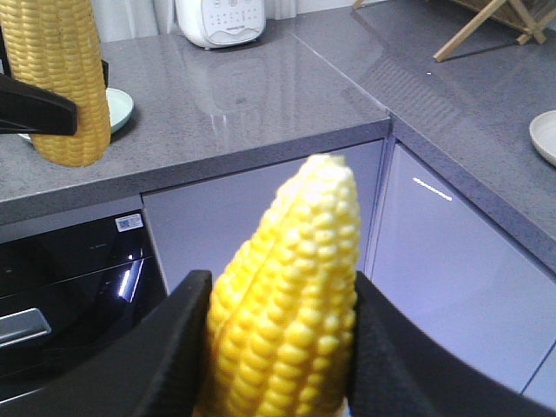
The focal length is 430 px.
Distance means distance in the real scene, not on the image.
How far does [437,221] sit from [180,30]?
2.769 feet

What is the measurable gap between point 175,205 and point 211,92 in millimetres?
270

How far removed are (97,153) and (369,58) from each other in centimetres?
83.6

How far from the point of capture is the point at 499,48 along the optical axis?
1014 millimetres

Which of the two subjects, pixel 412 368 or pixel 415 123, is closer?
pixel 412 368

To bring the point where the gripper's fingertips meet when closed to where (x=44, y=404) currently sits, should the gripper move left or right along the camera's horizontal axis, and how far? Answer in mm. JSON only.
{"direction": "left", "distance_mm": 32}

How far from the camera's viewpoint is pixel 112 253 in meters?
0.749

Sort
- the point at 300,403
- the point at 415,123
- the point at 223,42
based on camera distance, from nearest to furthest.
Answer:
the point at 300,403, the point at 415,123, the point at 223,42

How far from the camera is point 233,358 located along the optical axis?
0.093 m

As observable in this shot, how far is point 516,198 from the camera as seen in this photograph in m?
0.589

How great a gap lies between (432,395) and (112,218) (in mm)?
706

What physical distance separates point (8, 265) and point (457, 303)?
748 millimetres

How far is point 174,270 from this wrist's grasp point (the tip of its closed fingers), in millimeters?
749

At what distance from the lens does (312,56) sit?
40.04 inches

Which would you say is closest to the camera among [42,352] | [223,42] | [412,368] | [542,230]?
[412,368]

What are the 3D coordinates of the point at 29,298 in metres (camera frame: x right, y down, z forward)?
(-0.429, 0.186, 0.739)

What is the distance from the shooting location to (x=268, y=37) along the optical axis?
1126 millimetres

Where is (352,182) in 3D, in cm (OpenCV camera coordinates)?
(1.6, -0.2, 9.7)

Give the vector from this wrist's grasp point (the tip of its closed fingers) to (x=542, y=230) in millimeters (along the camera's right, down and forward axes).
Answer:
(326, 21, 421)

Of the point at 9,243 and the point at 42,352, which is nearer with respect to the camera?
the point at 9,243

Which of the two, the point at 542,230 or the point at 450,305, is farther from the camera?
the point at 450,305

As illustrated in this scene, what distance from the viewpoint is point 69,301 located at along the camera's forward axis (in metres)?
0.781

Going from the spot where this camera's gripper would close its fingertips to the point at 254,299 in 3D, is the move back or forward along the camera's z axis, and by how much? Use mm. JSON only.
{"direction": "back", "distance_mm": 27}

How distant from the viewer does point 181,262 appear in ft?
2.701

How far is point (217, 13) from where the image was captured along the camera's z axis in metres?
0.990

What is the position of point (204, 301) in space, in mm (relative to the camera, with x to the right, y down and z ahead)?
(-18, 26, 102)

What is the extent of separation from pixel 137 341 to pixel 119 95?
828mm
